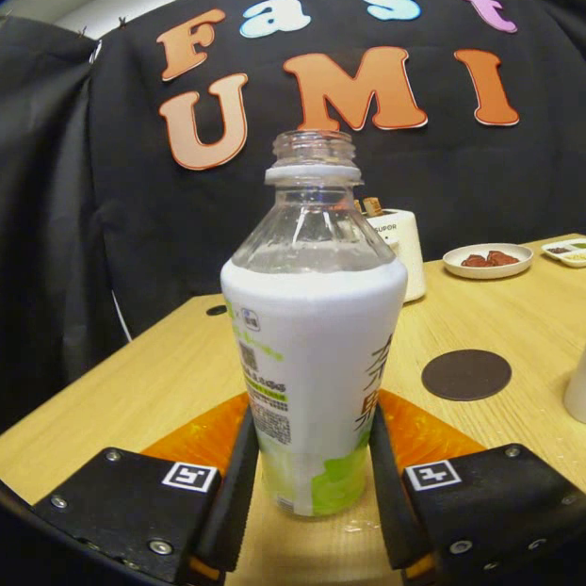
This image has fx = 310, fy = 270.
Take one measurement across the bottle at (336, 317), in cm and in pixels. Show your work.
Actual size ≈ 5.2 cm
Opposite edges: (237, 340), (402, 302)
Size in the image = √((402 − 237)² + (340 − 302)²) = 169 px
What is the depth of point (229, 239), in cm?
78.7
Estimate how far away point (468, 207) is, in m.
0.700
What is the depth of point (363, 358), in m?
0.088
